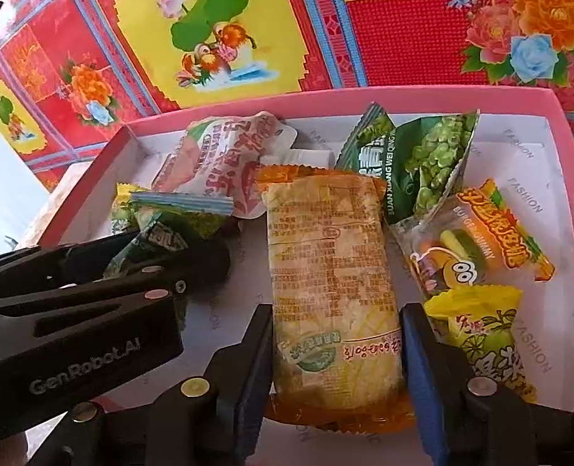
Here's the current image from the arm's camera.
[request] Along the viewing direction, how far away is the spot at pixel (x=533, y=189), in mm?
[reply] 143 mm
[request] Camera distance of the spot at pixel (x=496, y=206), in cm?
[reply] 12.3 cm
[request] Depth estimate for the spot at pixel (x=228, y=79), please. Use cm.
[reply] 21.0 cm
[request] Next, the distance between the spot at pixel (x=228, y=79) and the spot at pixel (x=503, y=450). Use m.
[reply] 0.216 m
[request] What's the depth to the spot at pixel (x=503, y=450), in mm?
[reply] 53 mm
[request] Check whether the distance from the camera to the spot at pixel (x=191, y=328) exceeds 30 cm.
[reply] No
